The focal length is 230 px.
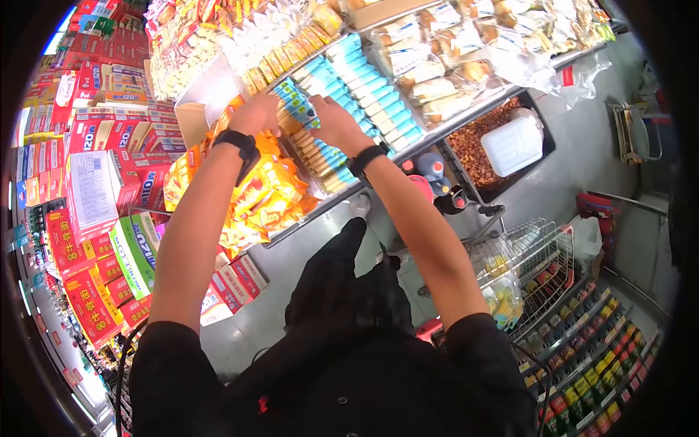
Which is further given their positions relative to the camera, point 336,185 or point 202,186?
point 336,185

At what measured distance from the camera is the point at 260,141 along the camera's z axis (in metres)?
0.356

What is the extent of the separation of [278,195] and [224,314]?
45.70 inches

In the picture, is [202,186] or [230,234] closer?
[202,186]

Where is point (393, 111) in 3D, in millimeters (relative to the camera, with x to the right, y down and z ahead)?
(113, -245, 478)

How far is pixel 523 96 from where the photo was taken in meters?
0.766

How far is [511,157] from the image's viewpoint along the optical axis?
0.718 meters

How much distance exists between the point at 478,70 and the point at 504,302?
817 millimetres

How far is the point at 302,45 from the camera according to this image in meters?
0.417

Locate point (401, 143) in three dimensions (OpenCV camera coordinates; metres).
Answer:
(0.131, -0.170, 0.498)

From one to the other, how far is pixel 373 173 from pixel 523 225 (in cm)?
103.2

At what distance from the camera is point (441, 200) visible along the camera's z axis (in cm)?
107.3

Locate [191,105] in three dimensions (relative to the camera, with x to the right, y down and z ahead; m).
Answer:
(-0.599, -0.435, 0.643)

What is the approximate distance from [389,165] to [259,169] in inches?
8.74

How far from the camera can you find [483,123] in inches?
33.60

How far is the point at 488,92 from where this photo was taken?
1.668 ft

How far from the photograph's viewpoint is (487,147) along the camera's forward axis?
80.3 cm

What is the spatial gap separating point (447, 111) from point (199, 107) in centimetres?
87.3

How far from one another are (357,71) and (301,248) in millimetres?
1336

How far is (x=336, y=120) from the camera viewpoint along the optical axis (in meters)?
0.354
